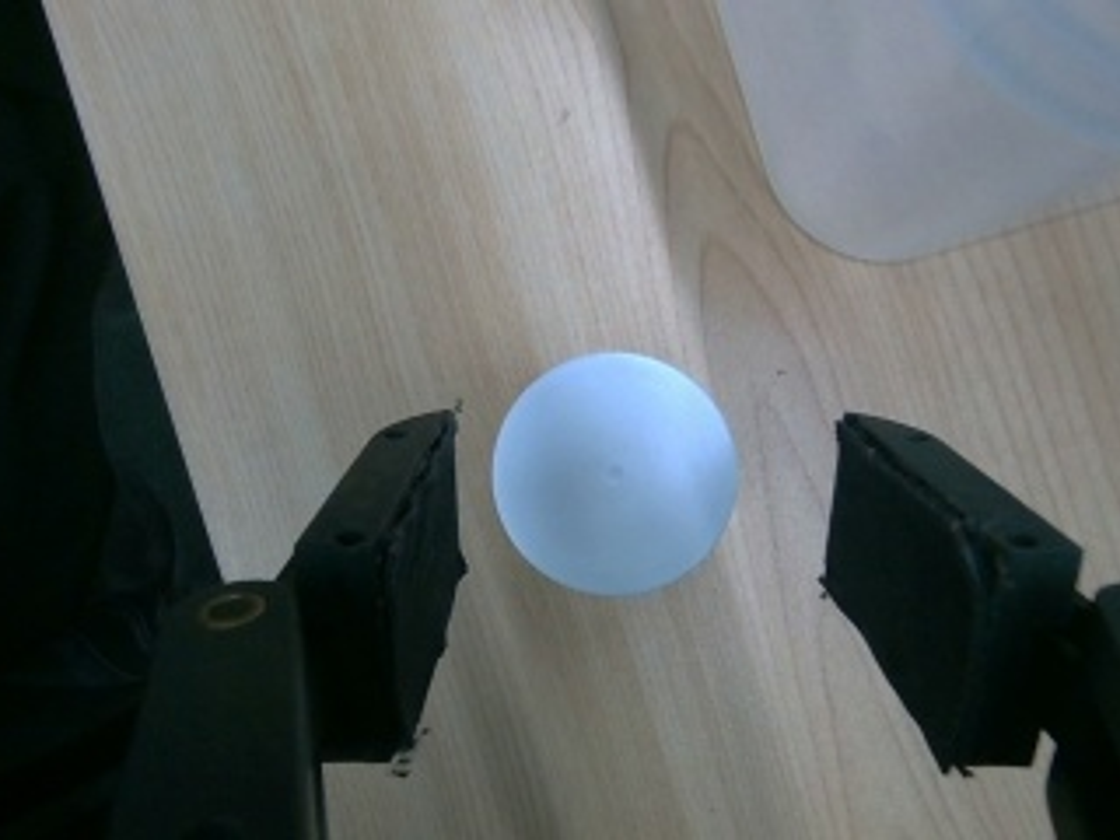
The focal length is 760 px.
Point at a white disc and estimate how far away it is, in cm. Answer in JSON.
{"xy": [614, 453], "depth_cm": 12.4}
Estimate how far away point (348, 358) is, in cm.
17.8
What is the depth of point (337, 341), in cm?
17.8
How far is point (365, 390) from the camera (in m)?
0.178
